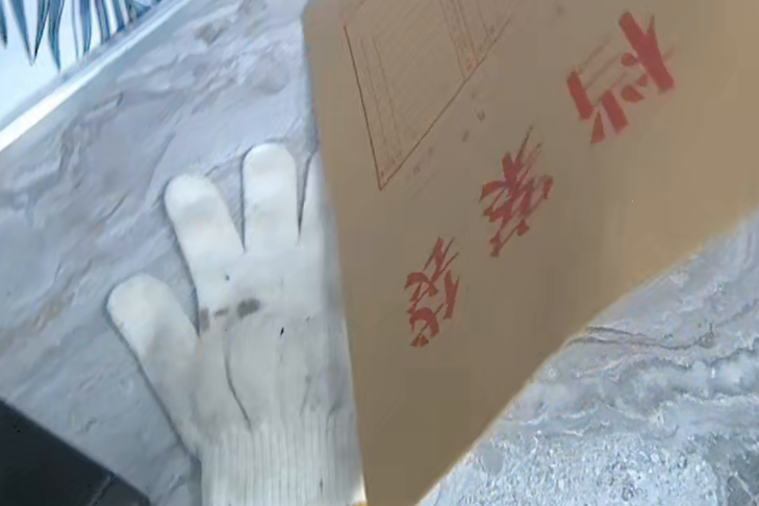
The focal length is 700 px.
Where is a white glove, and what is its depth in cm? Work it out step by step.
Position in the image: (252, 388)
Opposite edges: (145, 373), (342, 343)
Size in the image = √((342 − 145)² + (373 − 343)²) = 199 px
Actual size ≈ 9.5 cm
Depth = focal length × actual size / size in the image = 700 × 9.5 / 199 = 33.4 cm
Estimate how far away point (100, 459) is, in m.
0.319
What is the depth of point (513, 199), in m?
0.270
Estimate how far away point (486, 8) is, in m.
0.320
